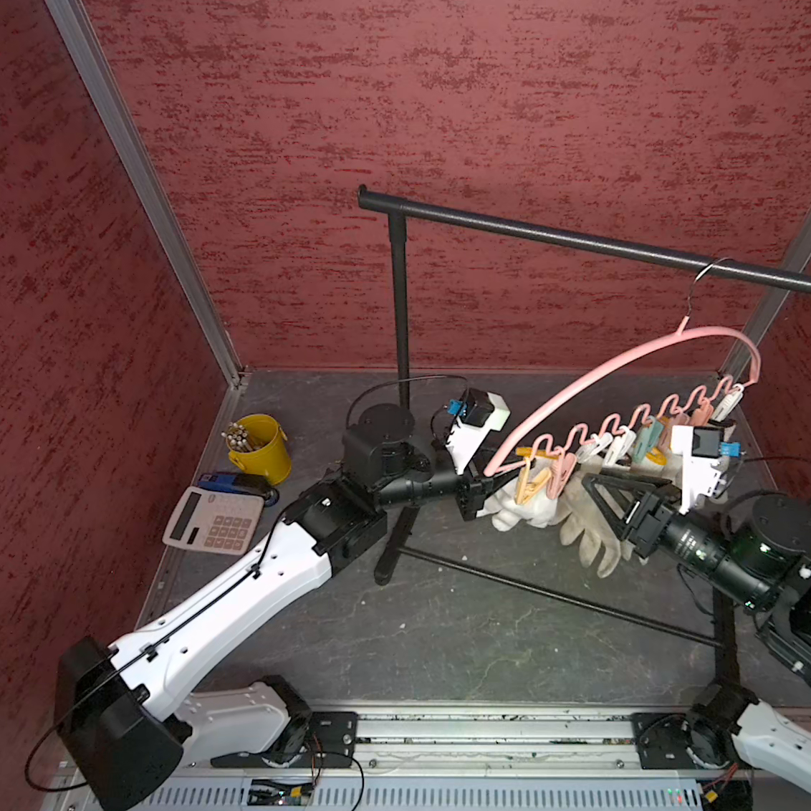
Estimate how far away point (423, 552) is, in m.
0.943
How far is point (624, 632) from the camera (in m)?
0.860
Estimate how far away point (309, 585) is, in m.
0.501
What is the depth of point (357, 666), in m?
0.826
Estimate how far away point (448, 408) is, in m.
0.536
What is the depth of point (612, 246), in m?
0.487
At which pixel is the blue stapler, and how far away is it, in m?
(253, 486), 0.975 m
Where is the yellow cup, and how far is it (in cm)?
(259, 446), 94.8 cm
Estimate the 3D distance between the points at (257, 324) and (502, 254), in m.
0.568
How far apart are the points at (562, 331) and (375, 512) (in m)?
0.759
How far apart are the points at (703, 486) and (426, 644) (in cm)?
52.4
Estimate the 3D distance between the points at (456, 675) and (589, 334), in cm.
75.7
